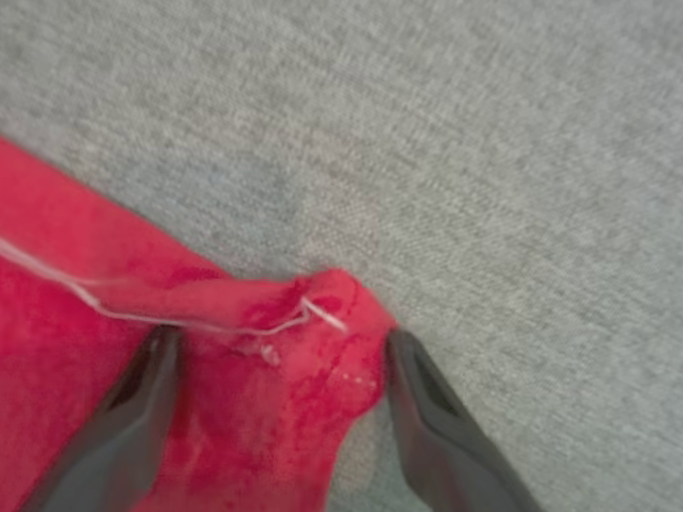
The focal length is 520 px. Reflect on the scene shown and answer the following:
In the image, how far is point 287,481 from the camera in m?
0.09

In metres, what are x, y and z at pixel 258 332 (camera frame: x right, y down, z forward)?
(-0.014, 0.013, 0.088)

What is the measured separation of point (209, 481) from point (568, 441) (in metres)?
0.07

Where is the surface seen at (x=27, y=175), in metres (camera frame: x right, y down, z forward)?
(-0.053, -0.014, 0.082)

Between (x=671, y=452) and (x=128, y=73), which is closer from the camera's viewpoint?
(x=128, y=73)

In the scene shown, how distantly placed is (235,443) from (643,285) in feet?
0.27

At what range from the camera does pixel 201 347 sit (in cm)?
8.8

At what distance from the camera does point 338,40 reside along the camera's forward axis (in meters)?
0.09

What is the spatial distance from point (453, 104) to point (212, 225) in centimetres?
4.7

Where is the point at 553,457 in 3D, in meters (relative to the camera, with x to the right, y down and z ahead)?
(0.040, 0.039, 0.103)

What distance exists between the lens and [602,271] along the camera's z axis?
0.10 metres

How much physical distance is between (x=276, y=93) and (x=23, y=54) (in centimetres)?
4.4

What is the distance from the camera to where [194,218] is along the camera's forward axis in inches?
3.49

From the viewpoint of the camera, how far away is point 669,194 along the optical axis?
0.10 metres

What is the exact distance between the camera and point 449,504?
0.244 feet

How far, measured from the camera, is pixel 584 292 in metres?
0.10

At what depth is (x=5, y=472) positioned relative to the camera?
0.08m

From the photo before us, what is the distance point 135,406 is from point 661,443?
0.327 feet

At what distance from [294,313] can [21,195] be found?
0.167 ft
